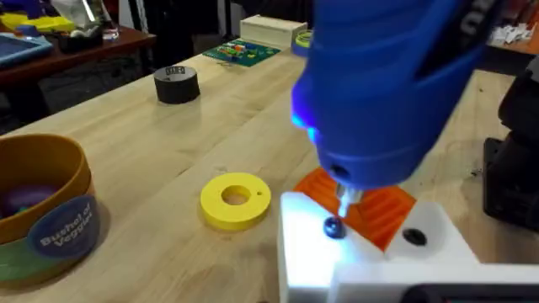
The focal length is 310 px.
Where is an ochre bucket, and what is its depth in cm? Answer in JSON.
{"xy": [42, 211], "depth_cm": 25.5}
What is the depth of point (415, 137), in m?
0.099
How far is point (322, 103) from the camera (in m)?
0.100
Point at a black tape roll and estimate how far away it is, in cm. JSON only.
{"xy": [175, 84], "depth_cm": 59.4}
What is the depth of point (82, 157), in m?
0.303
